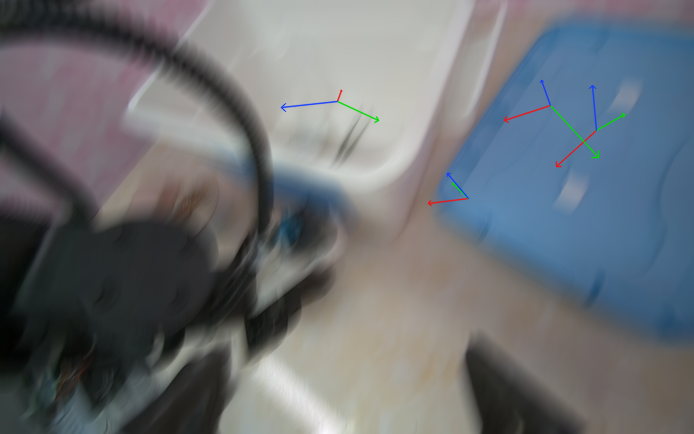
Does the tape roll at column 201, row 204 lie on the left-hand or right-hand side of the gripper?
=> Left, I think.
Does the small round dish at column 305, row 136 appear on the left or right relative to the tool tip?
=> Left, that's it.
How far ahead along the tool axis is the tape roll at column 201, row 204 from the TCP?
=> Looks like 330 millimeters.
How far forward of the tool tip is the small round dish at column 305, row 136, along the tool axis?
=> That'd be 342 millimeters.
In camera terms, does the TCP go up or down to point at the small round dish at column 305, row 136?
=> Move up in the image.
